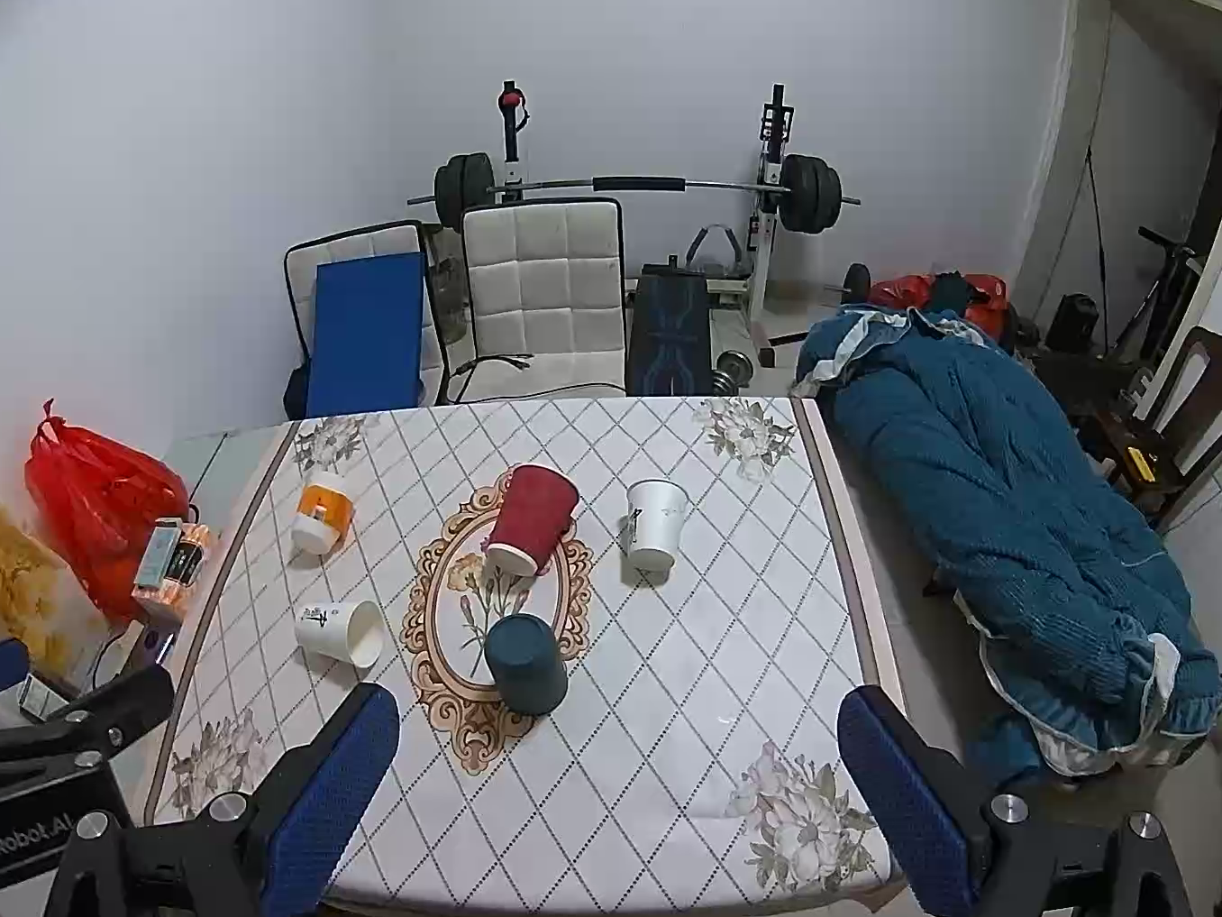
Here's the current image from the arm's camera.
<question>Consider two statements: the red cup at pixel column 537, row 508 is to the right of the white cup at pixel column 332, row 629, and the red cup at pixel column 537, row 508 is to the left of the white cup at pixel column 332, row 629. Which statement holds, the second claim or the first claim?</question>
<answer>the first claim</answer>
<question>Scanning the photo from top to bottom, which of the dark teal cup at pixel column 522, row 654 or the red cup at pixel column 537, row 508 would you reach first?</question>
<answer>the red cup</answer>
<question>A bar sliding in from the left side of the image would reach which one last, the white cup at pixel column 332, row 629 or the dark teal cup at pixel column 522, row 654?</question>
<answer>the dark teal cup</answer>
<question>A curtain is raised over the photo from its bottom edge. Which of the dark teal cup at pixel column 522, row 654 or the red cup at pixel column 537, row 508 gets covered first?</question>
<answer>the dark teal cup</answer>
